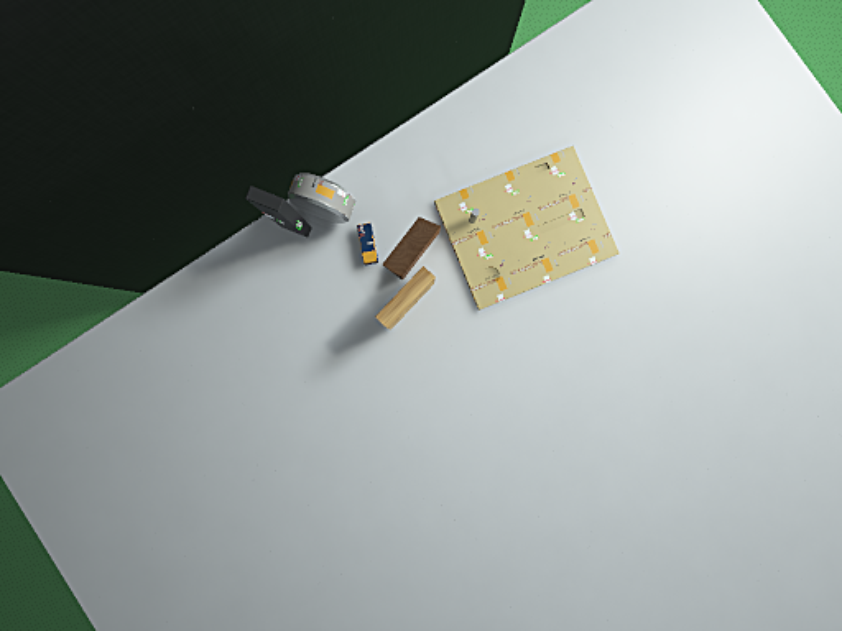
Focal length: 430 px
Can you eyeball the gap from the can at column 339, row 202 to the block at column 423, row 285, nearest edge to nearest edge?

About 0.119 meters.

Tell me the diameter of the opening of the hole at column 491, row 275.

About 0.024 meters.

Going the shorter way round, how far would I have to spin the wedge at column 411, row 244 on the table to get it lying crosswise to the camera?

About 53°.

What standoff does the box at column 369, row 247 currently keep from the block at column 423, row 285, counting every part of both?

About 0.057 meters.

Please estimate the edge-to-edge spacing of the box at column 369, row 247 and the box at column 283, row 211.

About 0.066 meters.

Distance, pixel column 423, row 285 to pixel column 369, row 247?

About 0.112 meters.

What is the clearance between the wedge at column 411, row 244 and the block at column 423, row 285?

About 0.015 meters.

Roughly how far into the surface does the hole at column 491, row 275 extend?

About 0.005 meters.

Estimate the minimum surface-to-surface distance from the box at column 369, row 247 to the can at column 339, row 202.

About 0.014 meters.

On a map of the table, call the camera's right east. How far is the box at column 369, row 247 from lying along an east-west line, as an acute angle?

About 79°.

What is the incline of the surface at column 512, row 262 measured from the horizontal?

About 0°.

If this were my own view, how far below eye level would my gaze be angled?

About 87°.

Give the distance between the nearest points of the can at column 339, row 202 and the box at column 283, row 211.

About 0.015 meters.

